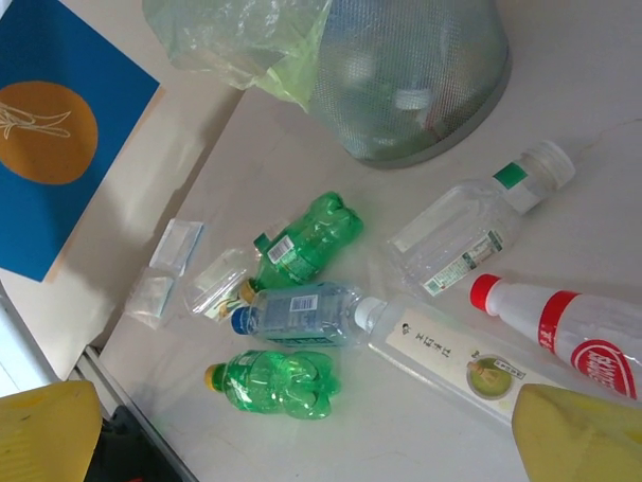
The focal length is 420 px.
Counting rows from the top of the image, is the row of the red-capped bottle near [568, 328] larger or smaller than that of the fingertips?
Smaller
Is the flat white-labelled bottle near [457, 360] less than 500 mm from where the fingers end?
Yes
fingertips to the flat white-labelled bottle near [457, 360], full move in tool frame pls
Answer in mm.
Right 105 mm, then down 122 mm, then forward 155 mm
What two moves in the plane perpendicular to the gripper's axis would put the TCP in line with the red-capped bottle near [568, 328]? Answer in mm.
Right 168 mm, then down 89 mm
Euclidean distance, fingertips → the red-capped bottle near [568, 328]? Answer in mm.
241 mm
